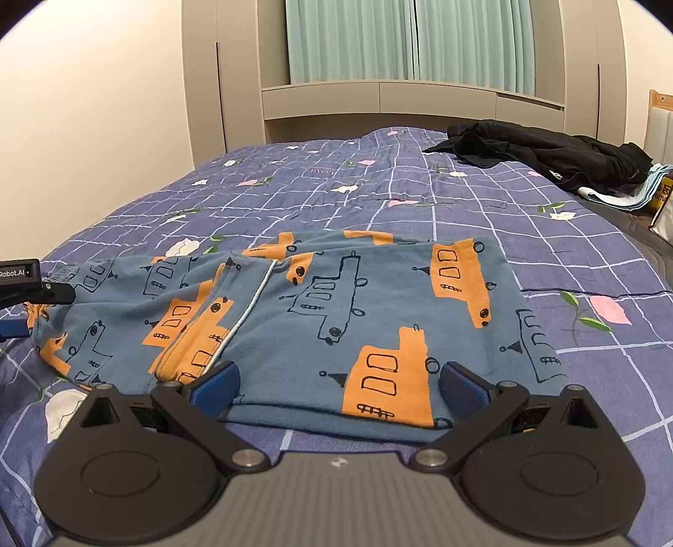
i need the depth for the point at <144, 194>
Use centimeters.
140.2 cm, roughly.

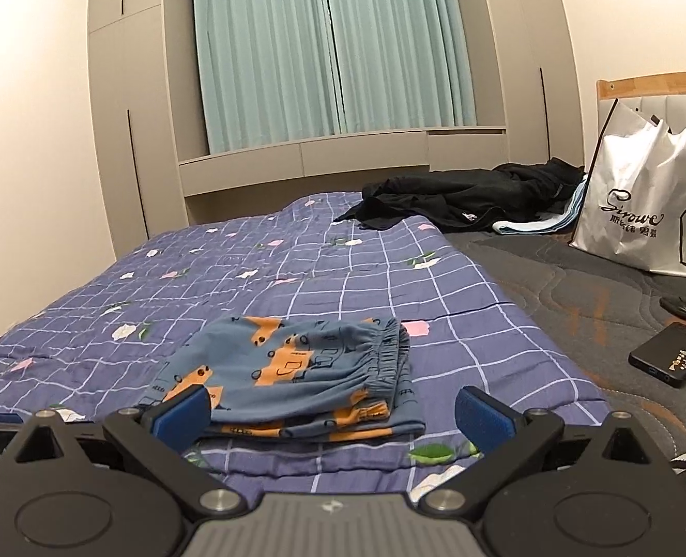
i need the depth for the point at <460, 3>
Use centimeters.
201.5 cm, roughly.

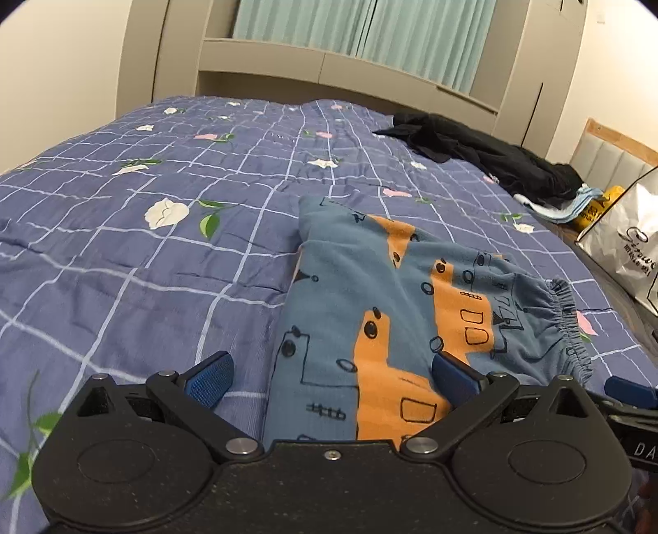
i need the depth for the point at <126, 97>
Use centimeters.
128.2 cm, roughly.

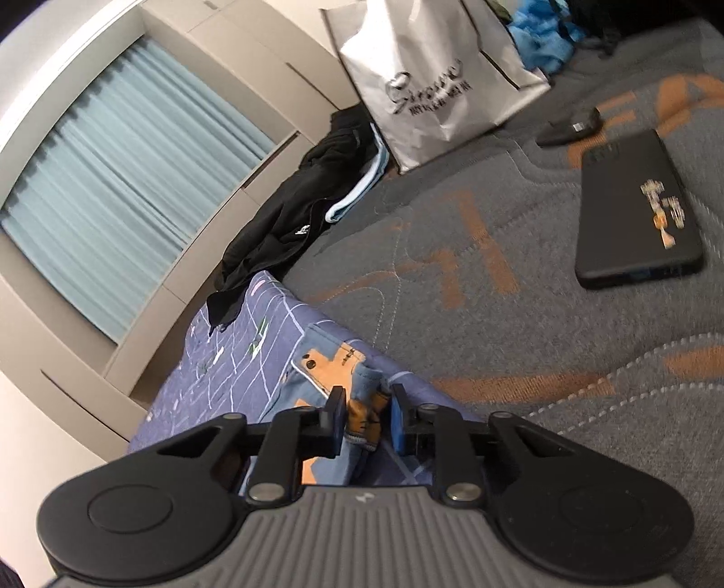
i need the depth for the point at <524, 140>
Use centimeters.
33.5 cm, roughly.

